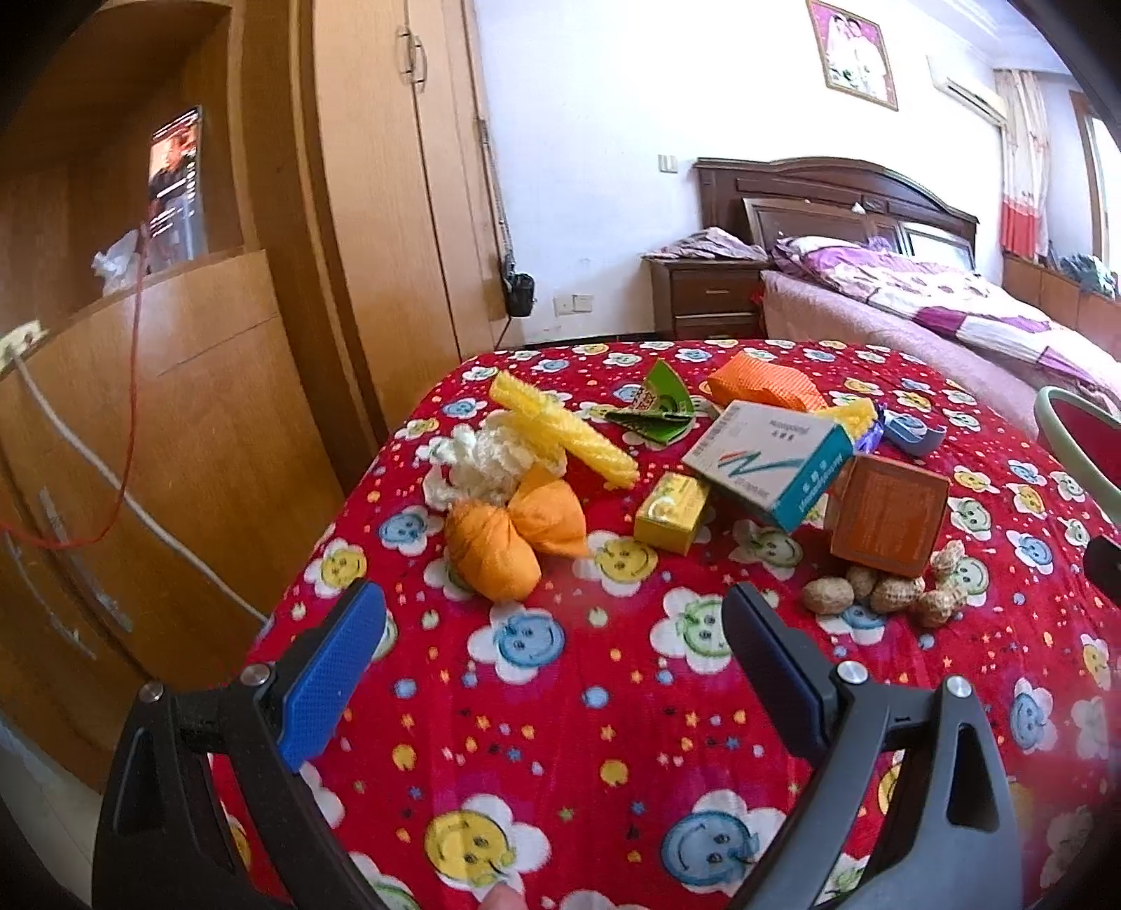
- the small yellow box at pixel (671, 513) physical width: 2.9 centimeters
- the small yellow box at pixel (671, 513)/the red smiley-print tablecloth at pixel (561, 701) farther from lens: the small yellow box
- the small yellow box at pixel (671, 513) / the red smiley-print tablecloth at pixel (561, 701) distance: 9.6 centimeters
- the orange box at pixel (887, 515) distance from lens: 13.5 centimeters
